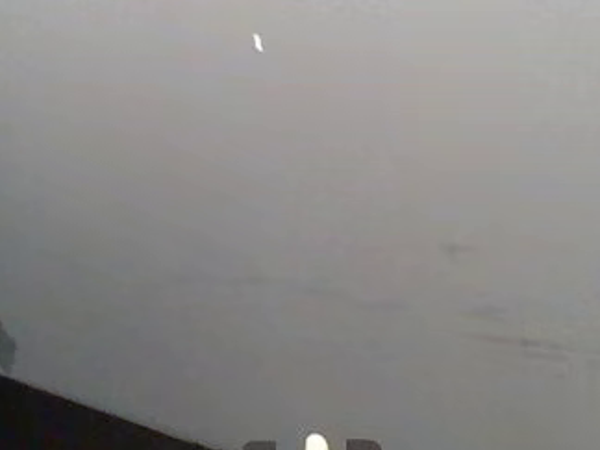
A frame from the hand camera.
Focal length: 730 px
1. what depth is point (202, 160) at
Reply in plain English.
0.563 meters from the camera.
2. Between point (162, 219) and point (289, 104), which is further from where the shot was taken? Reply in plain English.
Point (162, 219).
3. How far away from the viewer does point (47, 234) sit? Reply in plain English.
0.728 meters, roughly.
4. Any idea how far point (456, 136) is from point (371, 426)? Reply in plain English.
That's roughly 0.240 meters.
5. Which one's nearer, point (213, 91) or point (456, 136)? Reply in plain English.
Closer: point (456, 136)
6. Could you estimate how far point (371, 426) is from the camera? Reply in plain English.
Roughly 0.551 meters.
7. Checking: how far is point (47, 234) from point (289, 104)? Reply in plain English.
It comes to 0.352 meters.
